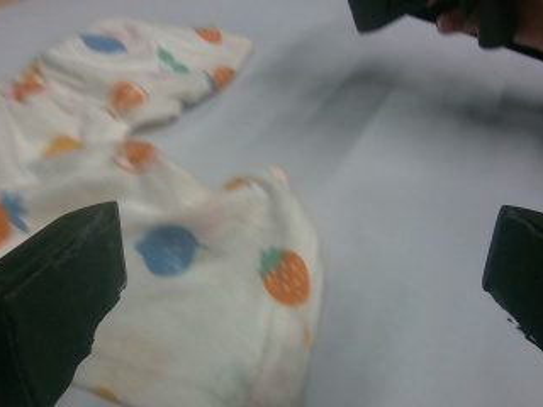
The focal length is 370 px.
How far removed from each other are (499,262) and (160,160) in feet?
0.517

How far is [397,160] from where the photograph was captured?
0.873 feet

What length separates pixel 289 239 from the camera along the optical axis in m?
0.183

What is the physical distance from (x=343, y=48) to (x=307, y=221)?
250mm

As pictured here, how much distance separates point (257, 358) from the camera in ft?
0.528

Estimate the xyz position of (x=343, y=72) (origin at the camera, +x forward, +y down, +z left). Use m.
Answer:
(0.339, -0.121, -0.066)

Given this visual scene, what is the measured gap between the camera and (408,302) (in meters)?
0.190

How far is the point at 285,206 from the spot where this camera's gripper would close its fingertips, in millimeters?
75

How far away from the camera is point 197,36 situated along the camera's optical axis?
0.320 meters

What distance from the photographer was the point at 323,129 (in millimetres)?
277

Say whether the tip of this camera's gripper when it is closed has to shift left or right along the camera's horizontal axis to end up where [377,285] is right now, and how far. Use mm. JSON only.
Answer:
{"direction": "right", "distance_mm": 46}

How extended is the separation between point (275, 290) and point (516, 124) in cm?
27.9

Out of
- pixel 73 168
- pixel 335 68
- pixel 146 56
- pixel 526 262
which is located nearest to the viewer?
pixel 526 262

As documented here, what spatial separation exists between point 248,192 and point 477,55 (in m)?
0.365

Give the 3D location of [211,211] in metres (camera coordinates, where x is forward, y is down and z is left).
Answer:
(0.183, 0.004, 0.030)

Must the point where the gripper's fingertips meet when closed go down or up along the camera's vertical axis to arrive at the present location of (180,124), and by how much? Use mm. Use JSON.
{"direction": "up", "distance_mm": 58}

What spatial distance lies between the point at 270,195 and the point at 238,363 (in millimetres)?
78

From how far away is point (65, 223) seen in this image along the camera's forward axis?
7.4 cm

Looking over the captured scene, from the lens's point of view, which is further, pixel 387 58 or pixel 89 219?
pixel 387 58

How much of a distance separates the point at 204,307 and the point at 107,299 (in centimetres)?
9.9

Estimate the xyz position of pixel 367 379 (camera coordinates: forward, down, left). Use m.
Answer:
(0.161, 0.077, -0.042)

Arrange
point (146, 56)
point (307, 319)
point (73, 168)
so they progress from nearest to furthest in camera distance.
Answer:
point (307, 319) → point (73, 168) → point (146, 56)

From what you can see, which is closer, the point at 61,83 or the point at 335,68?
the point at 61,83

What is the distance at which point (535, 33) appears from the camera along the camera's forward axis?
0.832 ft

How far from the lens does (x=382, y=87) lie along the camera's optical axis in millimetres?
330

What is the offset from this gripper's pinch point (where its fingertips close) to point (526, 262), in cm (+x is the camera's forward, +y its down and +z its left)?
(-3.7, 1.0, -4.3)
